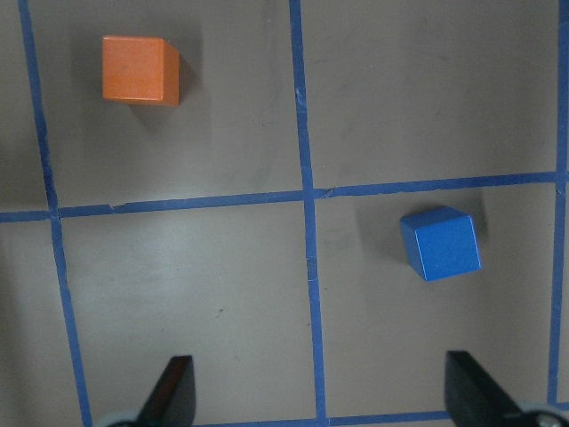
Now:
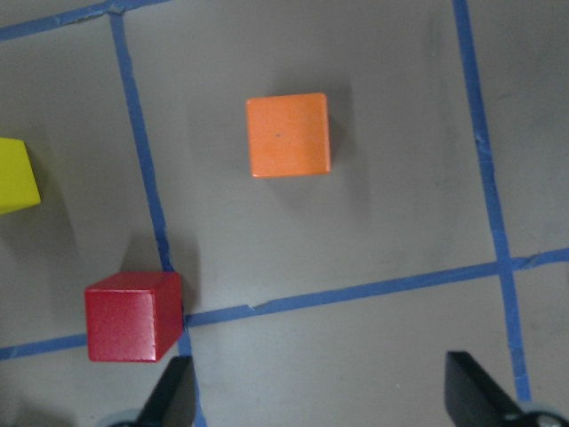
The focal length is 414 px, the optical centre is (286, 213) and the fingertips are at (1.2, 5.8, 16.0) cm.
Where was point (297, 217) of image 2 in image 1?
[152, 139]
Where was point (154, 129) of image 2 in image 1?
[42, 54]
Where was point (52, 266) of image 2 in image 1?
out of view
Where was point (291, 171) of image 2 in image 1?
[132, 96]
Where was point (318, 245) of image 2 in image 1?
[167, 163]
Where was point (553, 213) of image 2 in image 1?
[348, 157]
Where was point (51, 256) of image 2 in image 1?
out of view
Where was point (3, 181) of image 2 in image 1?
out of view
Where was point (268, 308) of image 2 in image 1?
[125, 208]
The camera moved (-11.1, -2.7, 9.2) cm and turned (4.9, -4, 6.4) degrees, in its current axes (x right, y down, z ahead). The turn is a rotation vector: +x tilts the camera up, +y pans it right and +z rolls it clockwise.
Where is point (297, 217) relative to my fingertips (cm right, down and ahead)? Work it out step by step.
Same point in image 1: (152, 139)
Lens distortion: small
Without the rotation = (152, 139) rotated by (-4.9, 4, -6.4) degrees = (179, 189)
Disparity in x = 179 − 297 = -118 px
Pixels from centre = 179 − 286 = -107 px
Depth = (focal length × move right − pixels from centre × move ahead) ÷ disparity = (414 × (-11.1) − (-107) × 9.2) ÷ (-118) = (-4595.4 − (-984.4)) ÷ (-118) = -3611 ÷ (-118) = 30.6 cm
Right of the camera = (x − centre x) × depth ÷ focal length = (297 − 286) × 30.6 ÷ 414 = 0.8 cm
Down from the camera = (y − centre y) × depth ÷ focal length = (217 − 213) × 30.6 ÷ 414 = 0.3 cm
Offset = (right, down, depth) − fingertips = (0.8, 0.3, 30.6) − (1.2, 5.8, 16.0) = (-0.4, -5.5, 14.6) cm
Between the fingers? no
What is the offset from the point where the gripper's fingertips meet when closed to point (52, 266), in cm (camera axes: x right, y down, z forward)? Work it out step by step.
Same point in image 1: out of view, so can't triangulate
Depth ≈ 31.9 cm
Right of the camera = (x − centre x) × depth ÷ focal length = (52 − 286) × 31.9 ÷ 414 = -18.0 cm
Down from the camera = (y − centre y) × depth ÷ focal length = (266 − 213) × 31.9 ÷ 414 = 4.1 cm
Offset = (right, down, depth) − fingertips = (-18.0, 4.1, 31.9) − (1.2, 5.8, 16.0) = (-19.2, -1.7, 15.9) cm
Between the fingers? no
